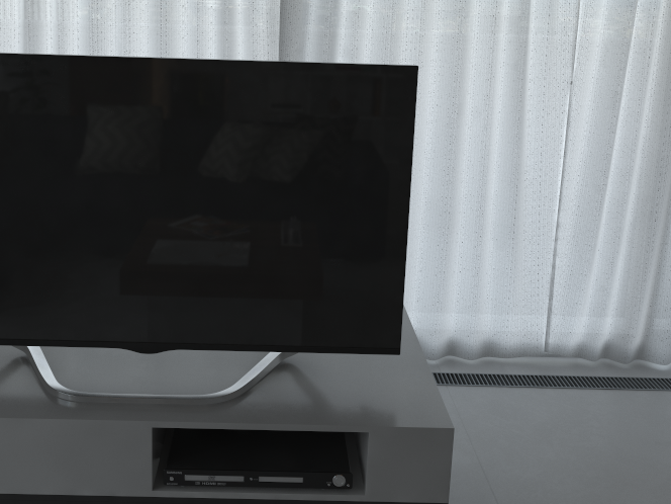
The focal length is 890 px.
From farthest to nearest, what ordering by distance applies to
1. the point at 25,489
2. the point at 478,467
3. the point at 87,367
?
the point at 478,467 → the point at 87,367 → the point at 25,489

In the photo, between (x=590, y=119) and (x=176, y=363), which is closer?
(x=176, y=363)

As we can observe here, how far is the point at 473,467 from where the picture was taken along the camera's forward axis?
2898mm

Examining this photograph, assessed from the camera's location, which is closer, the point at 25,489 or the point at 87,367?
the point at 25,489

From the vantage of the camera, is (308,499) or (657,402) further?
(657,402)

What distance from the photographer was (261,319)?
7.11ft

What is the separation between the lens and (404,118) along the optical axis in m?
2.05

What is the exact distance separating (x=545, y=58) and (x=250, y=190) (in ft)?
5.61

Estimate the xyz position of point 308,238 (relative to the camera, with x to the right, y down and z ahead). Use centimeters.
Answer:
(-6, -3, 212)

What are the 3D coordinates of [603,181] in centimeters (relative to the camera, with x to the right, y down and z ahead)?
(102, -27, 346)

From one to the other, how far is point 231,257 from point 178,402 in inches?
14.0

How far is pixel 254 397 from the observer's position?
84.4 inches

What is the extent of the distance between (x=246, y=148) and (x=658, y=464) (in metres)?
1.81

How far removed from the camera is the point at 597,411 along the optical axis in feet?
10.9

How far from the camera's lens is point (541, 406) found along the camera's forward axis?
3.34 m

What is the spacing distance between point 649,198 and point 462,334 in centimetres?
90

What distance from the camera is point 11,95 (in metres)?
1.97

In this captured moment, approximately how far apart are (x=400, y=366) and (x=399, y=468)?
1.13 feet

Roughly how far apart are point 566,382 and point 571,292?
1.15 feet

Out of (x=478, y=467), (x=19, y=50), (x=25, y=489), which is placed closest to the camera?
(x=25, y=489)

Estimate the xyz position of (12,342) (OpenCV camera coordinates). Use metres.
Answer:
(-0.78, 0.22, 2.14)

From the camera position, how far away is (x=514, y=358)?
3.75 meters

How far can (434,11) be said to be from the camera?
3.31 meters
